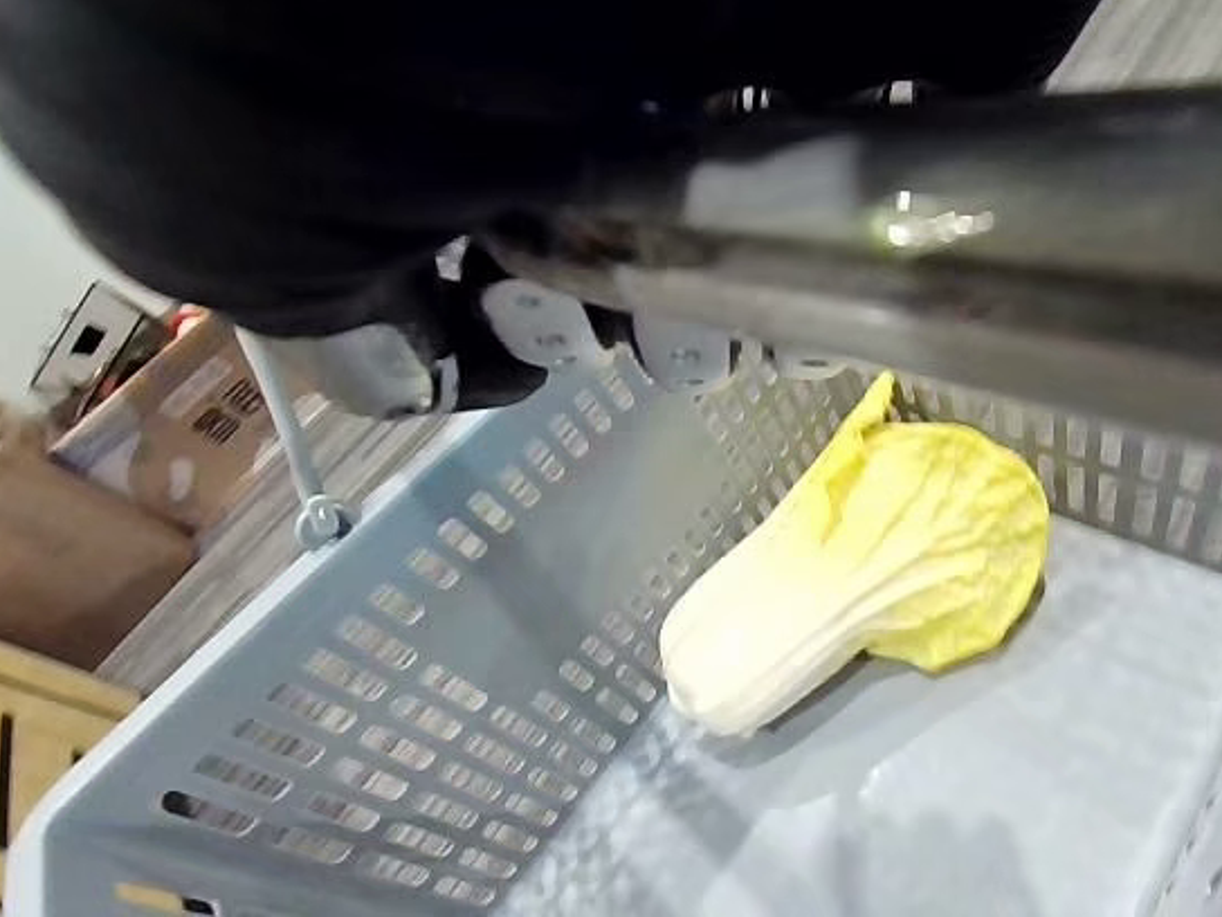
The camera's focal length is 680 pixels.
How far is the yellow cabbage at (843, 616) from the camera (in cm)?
28.2
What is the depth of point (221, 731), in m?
0.192
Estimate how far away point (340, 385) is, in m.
0.089
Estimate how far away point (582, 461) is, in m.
0.257
